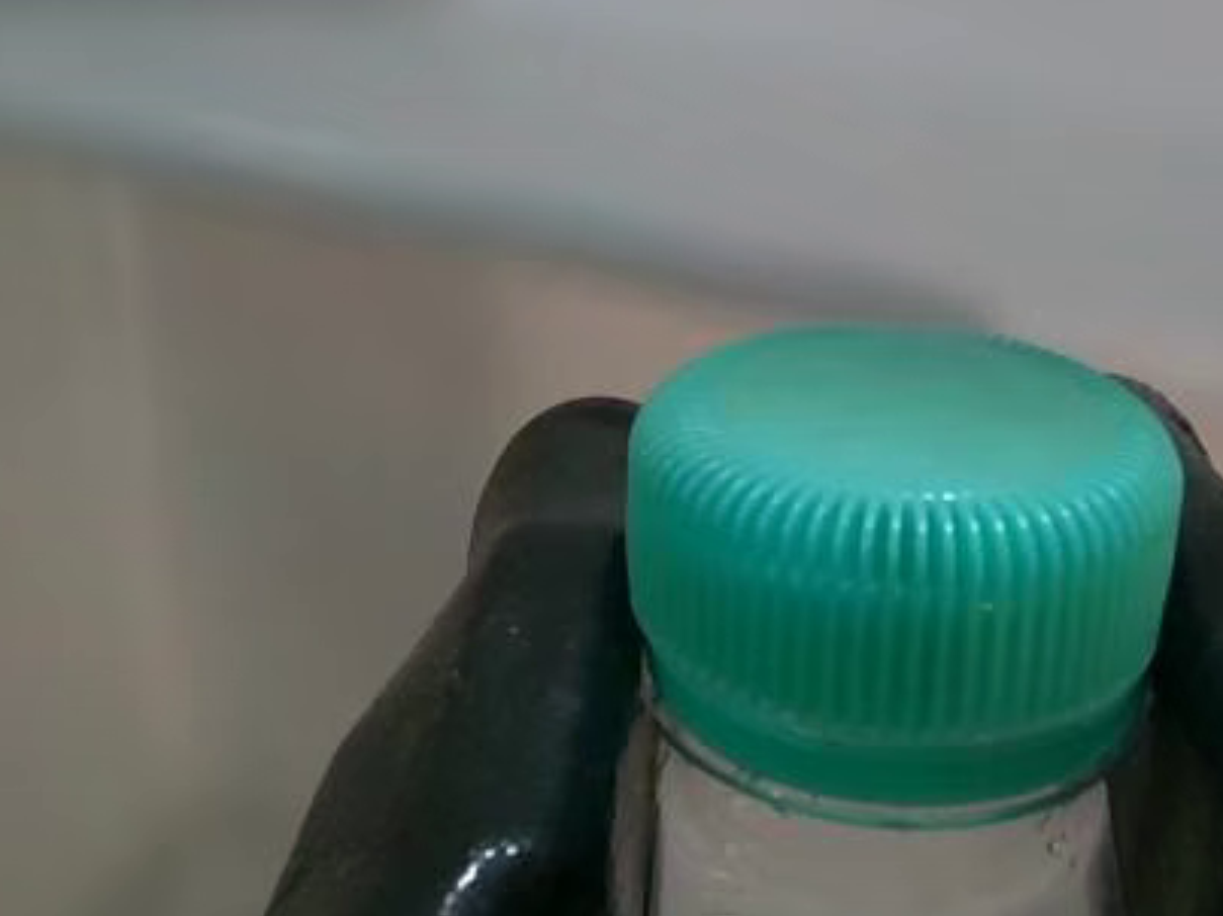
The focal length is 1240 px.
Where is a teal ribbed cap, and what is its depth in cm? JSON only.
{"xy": [899, 535], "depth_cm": 5.8}
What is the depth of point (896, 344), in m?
0.077
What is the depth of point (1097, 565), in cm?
6.1
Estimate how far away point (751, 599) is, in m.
0.061
